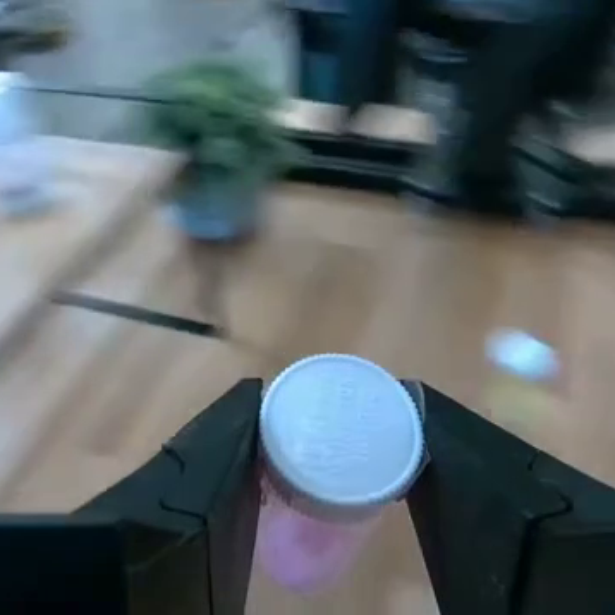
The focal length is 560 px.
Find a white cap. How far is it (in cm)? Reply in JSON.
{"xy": [340, 423], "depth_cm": 9.0}
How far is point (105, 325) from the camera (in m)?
0.422
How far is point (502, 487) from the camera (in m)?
0.066
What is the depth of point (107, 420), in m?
0.359
